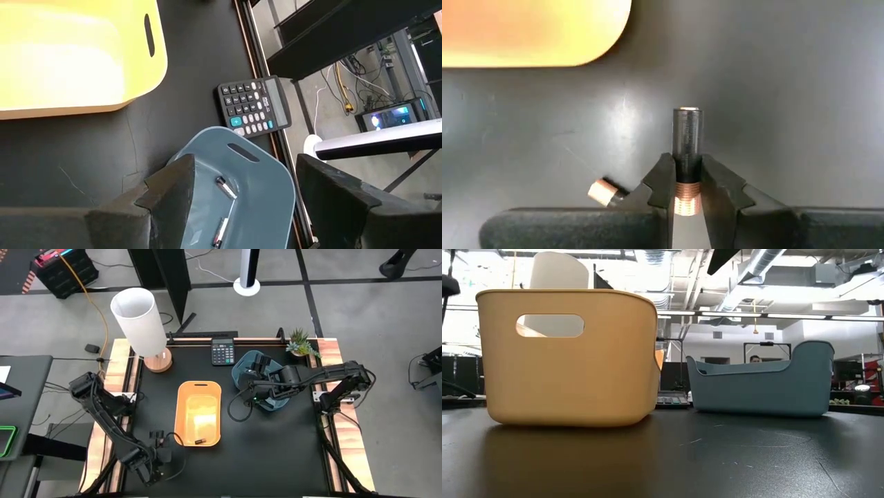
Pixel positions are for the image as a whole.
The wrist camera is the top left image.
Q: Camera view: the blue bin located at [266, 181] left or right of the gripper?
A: right
